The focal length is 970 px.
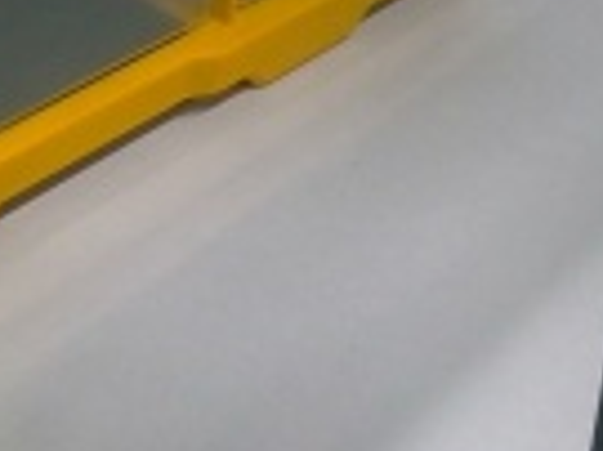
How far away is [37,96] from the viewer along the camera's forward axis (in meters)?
0.263

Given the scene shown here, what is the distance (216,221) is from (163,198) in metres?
0.018

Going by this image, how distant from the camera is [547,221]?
0.301 m

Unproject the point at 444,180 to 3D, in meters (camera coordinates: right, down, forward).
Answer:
(0.043, -0.013, 0.310)

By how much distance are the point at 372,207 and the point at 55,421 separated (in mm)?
119

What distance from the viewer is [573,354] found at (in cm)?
26.2

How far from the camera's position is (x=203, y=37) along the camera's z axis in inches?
12.13

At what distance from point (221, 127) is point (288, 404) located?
0.364 ft

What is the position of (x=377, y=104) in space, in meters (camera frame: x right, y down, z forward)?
(0.024, -0.040, 0.335)

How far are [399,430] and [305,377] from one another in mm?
26

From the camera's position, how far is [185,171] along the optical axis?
0.971ft

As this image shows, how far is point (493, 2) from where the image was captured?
395 millimetres

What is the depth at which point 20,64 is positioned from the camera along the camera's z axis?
0.253m

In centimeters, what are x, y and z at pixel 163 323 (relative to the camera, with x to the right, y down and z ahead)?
(-3.7, 2.6, 25.0)

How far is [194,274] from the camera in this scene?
264 mm

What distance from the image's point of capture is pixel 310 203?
0.961 feet

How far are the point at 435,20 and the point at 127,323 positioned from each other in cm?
19.2

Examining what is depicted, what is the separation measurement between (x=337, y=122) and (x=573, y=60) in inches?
3.95
